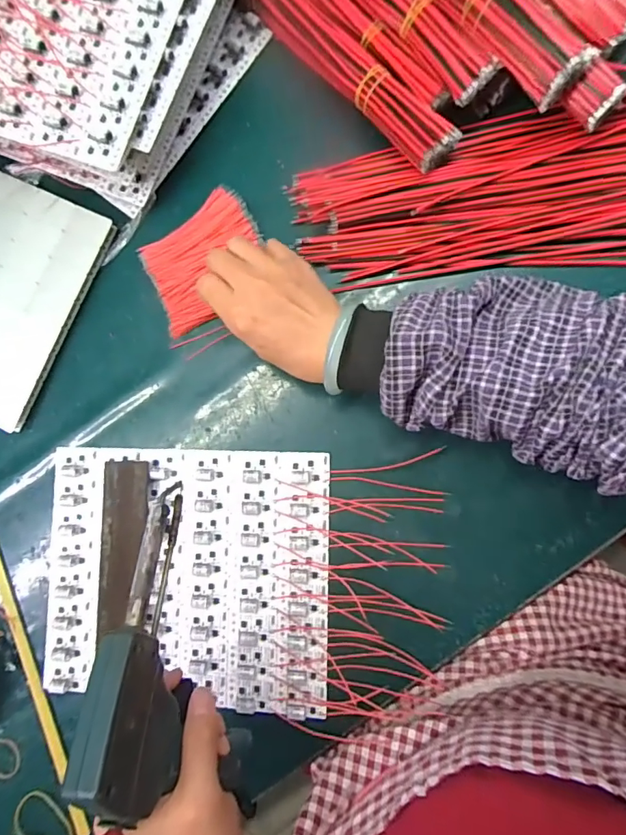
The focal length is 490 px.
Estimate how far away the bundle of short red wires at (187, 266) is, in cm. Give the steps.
Edges: (159, 297), (253, 222)
Real size ≈ 10.3 cm
Apparent size = √((253 - 159)² + (297 - 222)²) = 120 px
Depth = focal length × real size / apparent size = 490 × 10.3 / 120 = 42.1 cm
